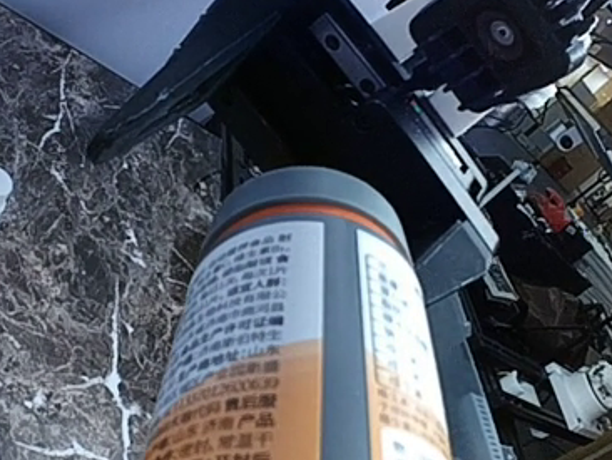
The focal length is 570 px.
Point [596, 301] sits 383 centimetres from the camera.
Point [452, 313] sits 96 centimetres from the camera.
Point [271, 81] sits 21 centimetres from the camera.
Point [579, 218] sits 416 centimetres from the camera.
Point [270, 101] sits 21 centimetres from the camera.
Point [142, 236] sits 54 centimetres from the camera.
